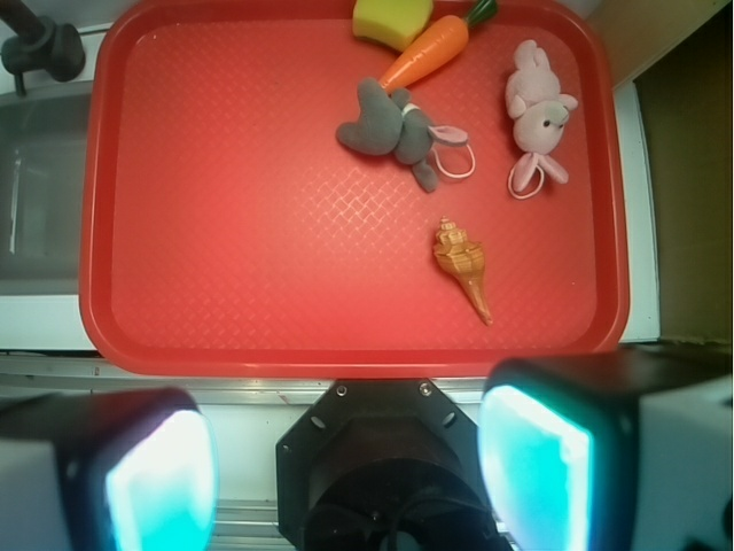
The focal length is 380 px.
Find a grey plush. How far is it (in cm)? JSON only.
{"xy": [390, 129], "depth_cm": 25.8}
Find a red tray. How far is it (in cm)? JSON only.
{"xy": [228, 300], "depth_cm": 28.5}
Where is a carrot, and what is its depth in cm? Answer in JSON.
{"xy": [427, 52], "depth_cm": 27.8}
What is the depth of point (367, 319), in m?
0.286
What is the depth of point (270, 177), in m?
0.290
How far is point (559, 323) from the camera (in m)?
0.287
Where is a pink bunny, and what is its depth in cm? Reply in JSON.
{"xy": [537, 111], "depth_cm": 26.2}
